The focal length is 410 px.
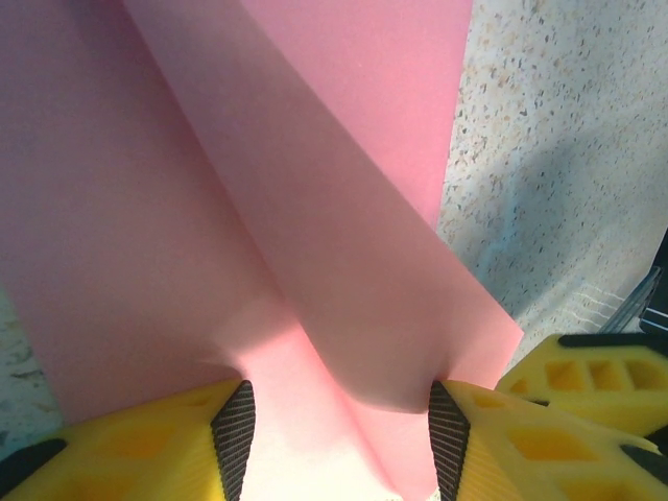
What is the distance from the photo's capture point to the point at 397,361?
109mm

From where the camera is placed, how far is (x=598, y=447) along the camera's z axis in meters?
0.061

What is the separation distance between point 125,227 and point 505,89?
11.2cm

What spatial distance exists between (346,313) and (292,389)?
2.4cm

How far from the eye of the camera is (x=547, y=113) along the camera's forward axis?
0.145 metres

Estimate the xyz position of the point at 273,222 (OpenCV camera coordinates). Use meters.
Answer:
(-0.012, -0.005, 0.079)

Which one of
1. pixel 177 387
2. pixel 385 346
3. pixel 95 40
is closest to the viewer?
pixel 95 40

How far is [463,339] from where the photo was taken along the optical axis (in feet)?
0.382

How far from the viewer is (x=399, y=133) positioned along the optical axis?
9.6 centimetres

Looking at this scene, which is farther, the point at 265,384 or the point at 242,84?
the point at 265,384

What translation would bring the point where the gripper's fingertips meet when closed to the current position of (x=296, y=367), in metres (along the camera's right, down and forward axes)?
(-0.010, -0.005, 0.008)

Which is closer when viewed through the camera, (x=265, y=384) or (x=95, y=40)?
(x=95, y=40)

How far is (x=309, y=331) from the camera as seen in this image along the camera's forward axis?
0.098 m

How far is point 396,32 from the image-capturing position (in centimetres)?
8.4

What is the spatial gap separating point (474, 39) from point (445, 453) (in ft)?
0.323

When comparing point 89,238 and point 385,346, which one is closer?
point 89,238

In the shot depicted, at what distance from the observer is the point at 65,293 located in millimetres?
60

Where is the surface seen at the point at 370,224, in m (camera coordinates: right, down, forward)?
(0.008, -0.006, 0.094)

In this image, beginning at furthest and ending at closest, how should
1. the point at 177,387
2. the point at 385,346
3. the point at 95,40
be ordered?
the point at 385,346, the point at 177,387, the point at 95,40

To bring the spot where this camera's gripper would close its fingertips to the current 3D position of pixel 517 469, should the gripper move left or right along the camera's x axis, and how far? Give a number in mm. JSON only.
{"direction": "right", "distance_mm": 24}

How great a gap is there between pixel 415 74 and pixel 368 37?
0.057 feet

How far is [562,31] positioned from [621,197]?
172mm

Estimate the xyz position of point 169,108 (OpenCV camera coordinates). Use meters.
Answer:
(-0.025, -0.021, 0.061)

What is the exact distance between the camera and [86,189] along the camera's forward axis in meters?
0.057

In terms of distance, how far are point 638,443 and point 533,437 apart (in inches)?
0.59

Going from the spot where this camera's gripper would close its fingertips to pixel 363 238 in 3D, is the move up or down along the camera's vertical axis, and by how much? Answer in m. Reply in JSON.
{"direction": "up", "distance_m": 0.037}

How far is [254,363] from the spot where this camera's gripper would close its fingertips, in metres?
0.021
